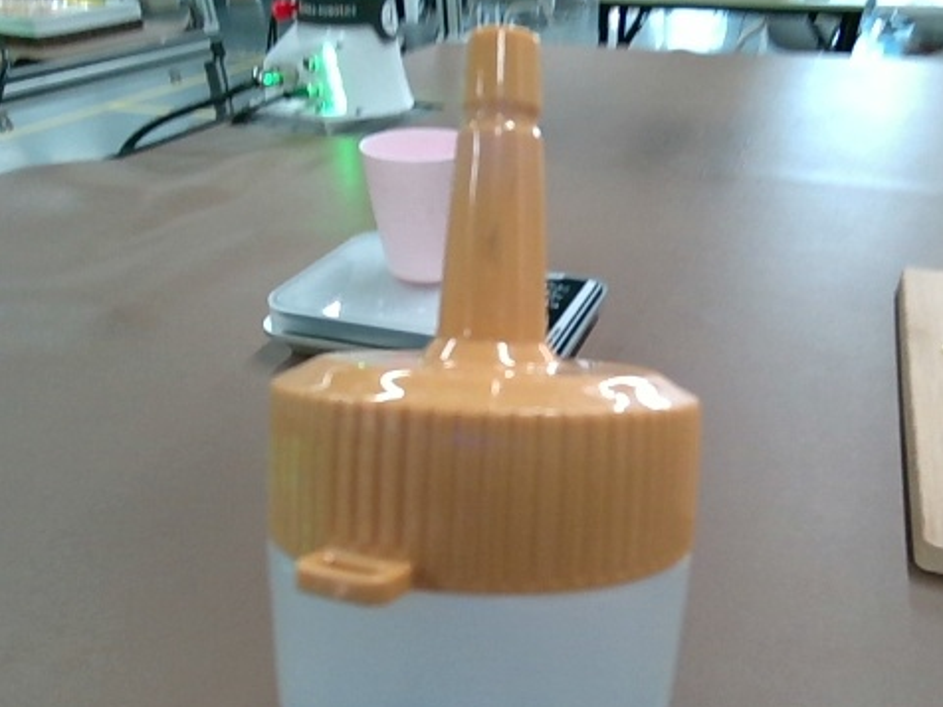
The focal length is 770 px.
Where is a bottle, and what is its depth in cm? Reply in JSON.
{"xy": [482, 509], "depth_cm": 7.2}
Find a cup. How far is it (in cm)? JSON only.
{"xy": [407, 161], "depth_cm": 44.7}
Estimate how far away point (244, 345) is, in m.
0.519
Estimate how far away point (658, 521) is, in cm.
7.9
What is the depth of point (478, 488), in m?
0.071
